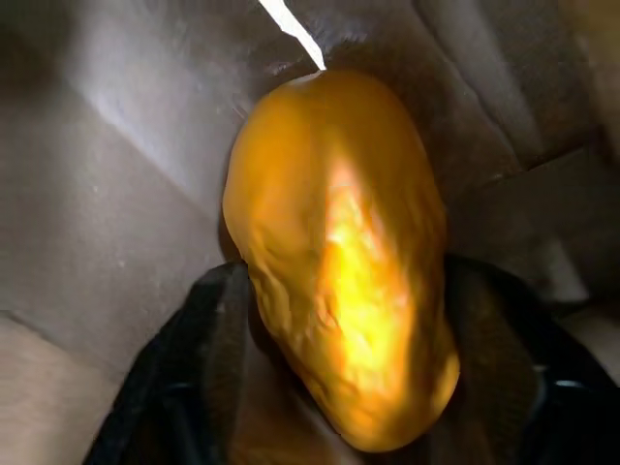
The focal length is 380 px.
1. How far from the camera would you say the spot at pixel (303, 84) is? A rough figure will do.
About 8 cm.
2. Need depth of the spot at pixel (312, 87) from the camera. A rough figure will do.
About 8 cm.
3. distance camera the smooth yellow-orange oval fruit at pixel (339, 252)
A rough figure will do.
About 7 cm.
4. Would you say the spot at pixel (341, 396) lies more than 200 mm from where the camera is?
No.
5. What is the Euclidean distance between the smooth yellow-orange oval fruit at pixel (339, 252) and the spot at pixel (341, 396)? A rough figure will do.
About 3 cm.
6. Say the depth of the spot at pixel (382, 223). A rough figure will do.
About 7 cm.
